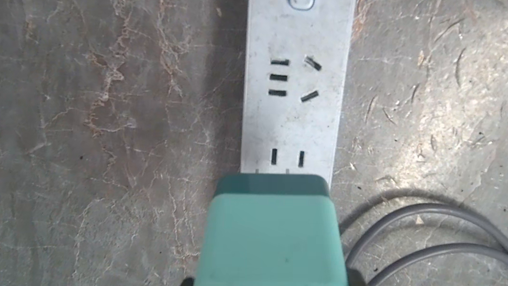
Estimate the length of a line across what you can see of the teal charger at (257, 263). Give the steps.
True size: about 3.8 cm
Endpoints: (199, 263), (344, 263)
Size in pixels = 344 - 199 = 145 px
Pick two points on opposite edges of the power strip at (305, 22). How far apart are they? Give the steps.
True size: about 4.3 cm
Endpoints: (248, 16), (351, 28)
Size in pixels = sqrt((351 - 248)^2 + (28 - 16)^2) = 104 px
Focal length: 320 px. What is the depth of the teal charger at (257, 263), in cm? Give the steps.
Depth = focal length * true size / size in pixels = 320 * 3.8 / 145 = 8.4 cm
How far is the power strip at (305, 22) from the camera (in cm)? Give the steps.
Depth = focal length * true size / size in pixels = 320 * 4.3 / 104 = 13.2 cm
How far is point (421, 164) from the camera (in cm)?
17.9
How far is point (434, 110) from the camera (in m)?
0.170
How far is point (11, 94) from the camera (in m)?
0.174
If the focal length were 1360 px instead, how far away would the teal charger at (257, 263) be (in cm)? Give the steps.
Depth = focal length * true size / size in pixels = 1360 * 3.8 / 145 = 35.6 cm
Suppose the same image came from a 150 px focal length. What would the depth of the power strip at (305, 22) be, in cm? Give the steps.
Depth = focal length * true size / size in pixels = 150 * 4.3 / 104 = 6.2 cm
